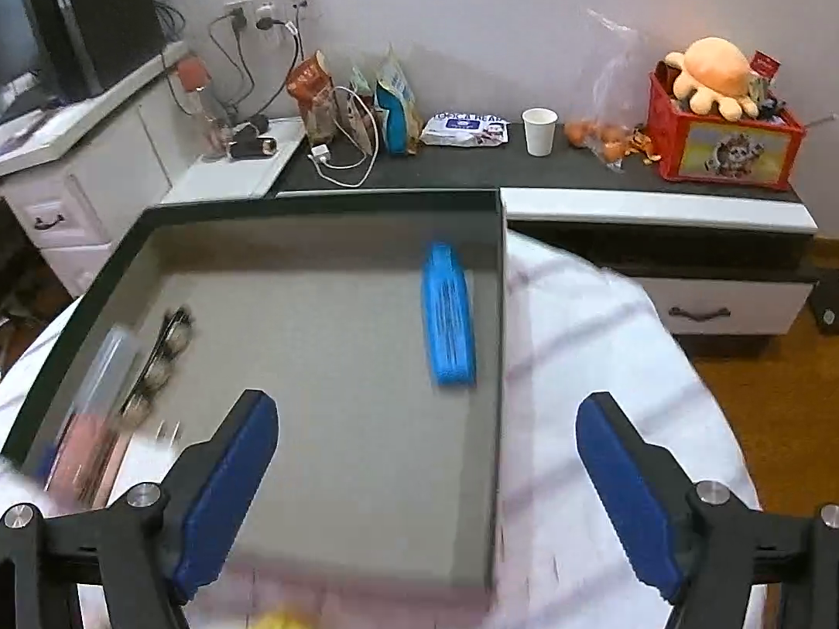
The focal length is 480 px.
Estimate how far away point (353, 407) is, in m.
0.257
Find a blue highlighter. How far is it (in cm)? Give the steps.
Position in the image: (449, 316)
Edges: (423, 317), (471, 313)
Span in the image = √((471 − 423)² + (317 − 313)²) = 48 px
Physical span ≈ 2.9 cm
Distance from the camera = focal length × physical span / span in the image = 480 × 2.9 / 48 = 29.0 cm
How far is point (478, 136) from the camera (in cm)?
102.0
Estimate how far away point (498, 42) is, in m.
0.960
